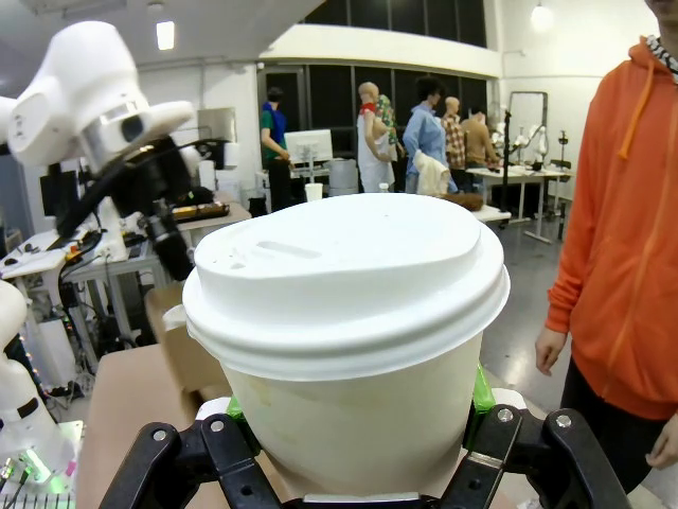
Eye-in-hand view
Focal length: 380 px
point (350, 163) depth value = 5181mm
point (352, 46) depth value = 5993mm
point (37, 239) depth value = 2235mm
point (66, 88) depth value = 294mm
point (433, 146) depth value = 2776mm
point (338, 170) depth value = 5196mm
